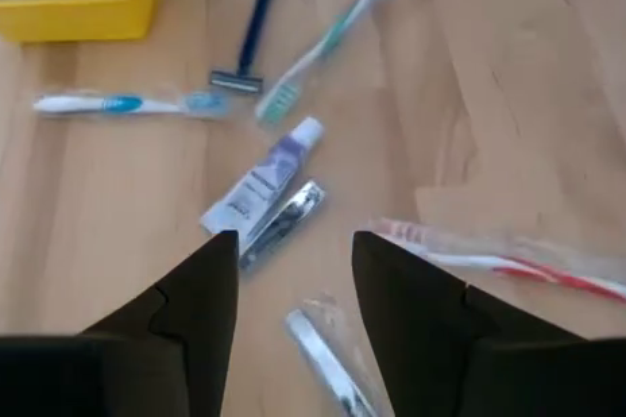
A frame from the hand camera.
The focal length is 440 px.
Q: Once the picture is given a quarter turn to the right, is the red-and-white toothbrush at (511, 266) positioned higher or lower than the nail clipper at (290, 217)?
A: lower
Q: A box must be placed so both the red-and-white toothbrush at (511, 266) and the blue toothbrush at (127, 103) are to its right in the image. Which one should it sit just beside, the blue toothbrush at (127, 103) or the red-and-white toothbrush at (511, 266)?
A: the blue toothbrush
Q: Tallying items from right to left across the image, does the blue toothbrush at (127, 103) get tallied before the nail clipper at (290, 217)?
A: no
